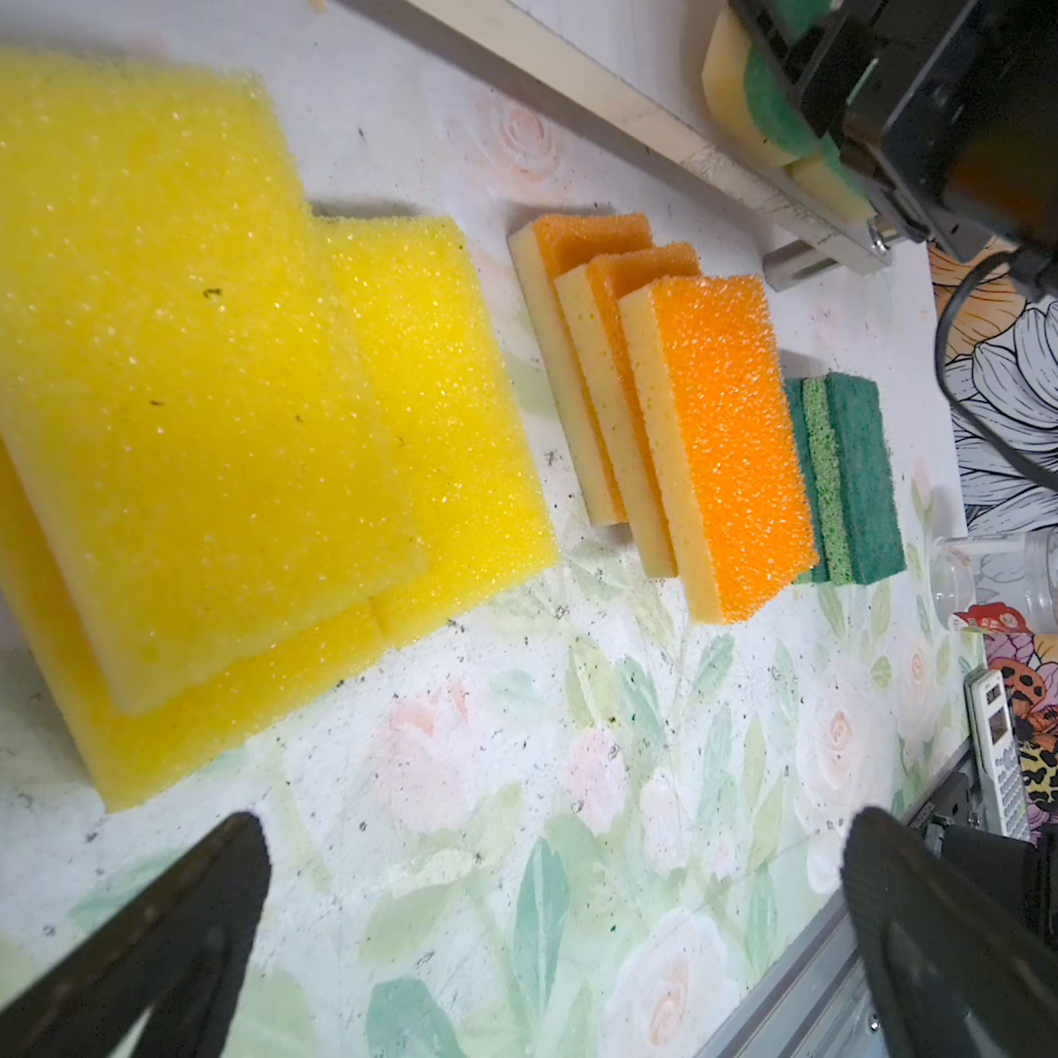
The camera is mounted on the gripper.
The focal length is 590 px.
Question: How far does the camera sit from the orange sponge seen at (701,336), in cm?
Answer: 21.0 centimeters

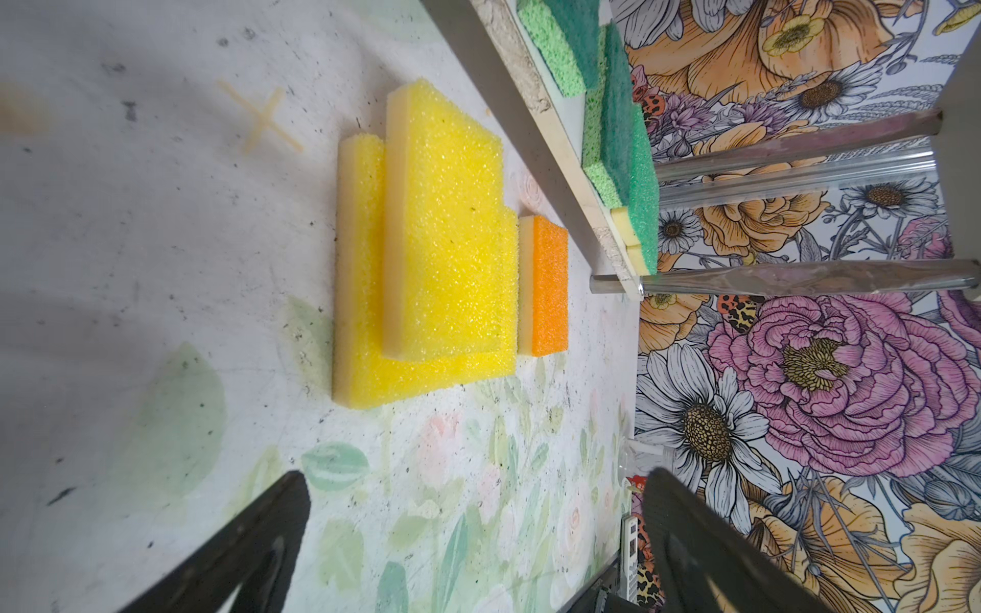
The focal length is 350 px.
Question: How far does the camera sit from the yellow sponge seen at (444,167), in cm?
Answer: 16.1 centimeters

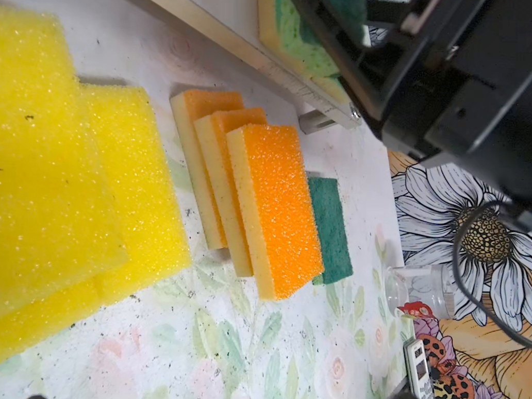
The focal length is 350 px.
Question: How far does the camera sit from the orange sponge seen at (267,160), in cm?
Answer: 24.8 centimeters

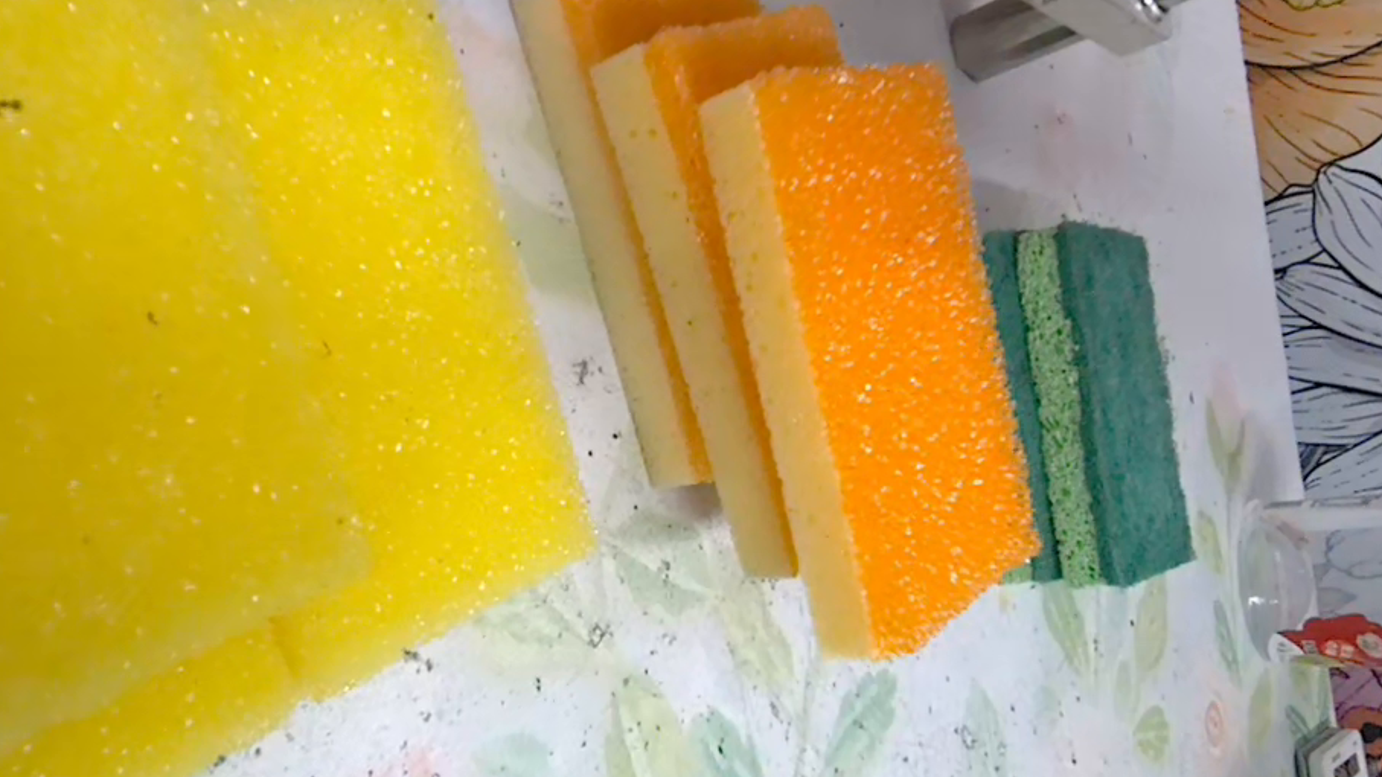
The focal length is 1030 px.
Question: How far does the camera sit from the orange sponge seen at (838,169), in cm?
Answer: 21.4 centimeters

